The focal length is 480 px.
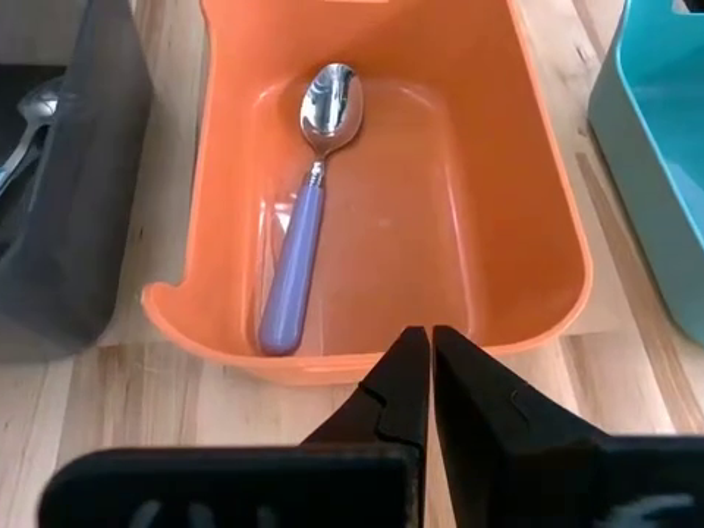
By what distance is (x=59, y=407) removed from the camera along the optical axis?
206 mm

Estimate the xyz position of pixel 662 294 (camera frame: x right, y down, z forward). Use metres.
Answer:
(0.160, 0.015, 0.234)

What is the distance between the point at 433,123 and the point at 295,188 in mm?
92

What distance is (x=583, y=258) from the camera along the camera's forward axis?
155 millimetres

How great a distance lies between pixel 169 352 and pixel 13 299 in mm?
70

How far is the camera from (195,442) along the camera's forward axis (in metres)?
0.201

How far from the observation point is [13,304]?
0.161 metres

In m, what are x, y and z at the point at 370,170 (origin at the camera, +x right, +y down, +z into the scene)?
(0.011, -0.051, 0.263)

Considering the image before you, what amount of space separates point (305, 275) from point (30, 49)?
8.40 inches

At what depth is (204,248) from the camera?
0.637ft

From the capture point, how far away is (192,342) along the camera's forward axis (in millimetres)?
138

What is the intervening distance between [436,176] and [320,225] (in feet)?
0.234

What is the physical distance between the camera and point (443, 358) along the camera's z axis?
0.279 feet

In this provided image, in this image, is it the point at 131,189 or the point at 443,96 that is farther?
the point at 443,96

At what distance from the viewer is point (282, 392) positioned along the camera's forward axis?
0.211 metres

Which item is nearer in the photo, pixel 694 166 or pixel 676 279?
pixel 676 279

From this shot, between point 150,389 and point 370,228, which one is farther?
point 370,228
